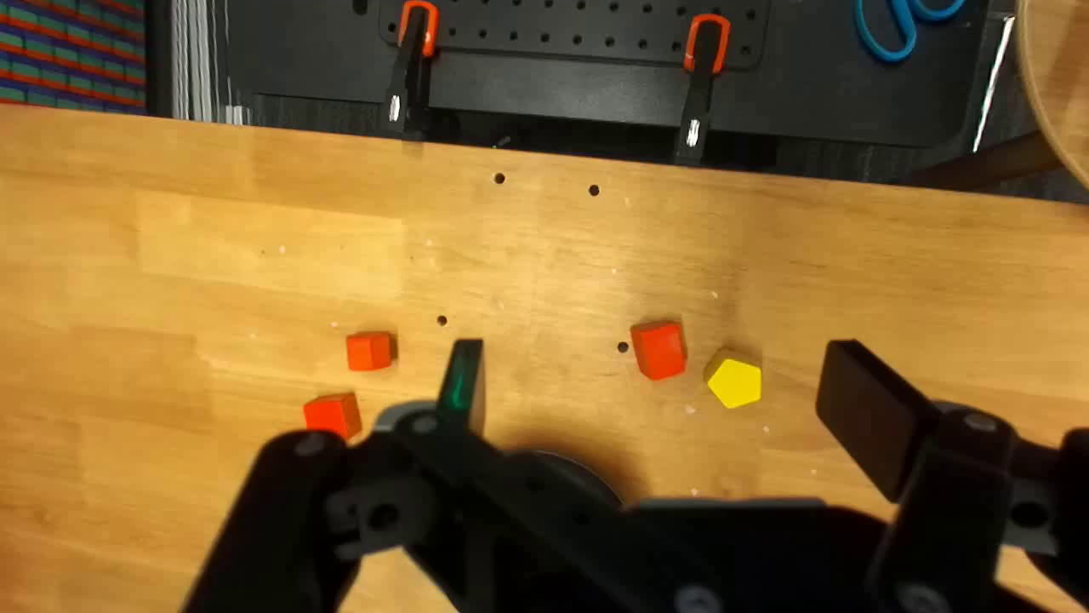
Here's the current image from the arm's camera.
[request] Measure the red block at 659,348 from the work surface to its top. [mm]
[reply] Around 36 millimeters
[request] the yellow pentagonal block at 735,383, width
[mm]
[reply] Around 40 millimeters
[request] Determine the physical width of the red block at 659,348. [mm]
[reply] Around 38 millimeters
